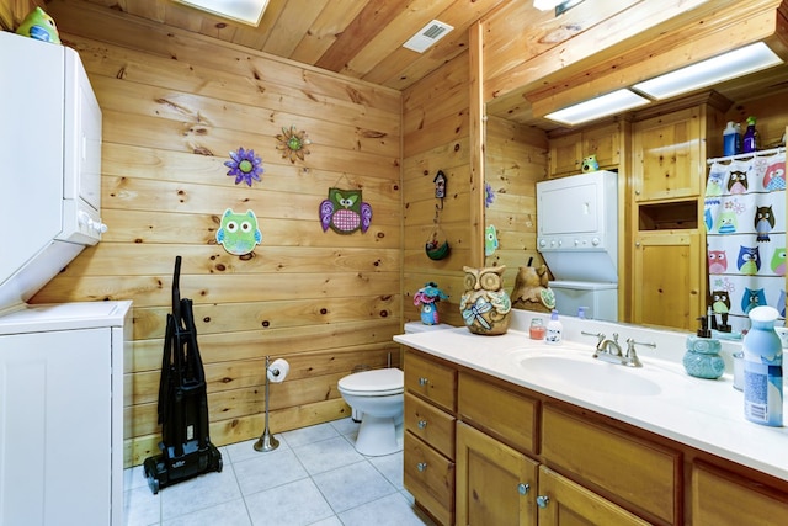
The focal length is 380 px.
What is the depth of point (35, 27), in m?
1.378
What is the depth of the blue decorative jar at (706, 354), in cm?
117.8
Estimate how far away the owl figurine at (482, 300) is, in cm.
184.1
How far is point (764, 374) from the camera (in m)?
0.869
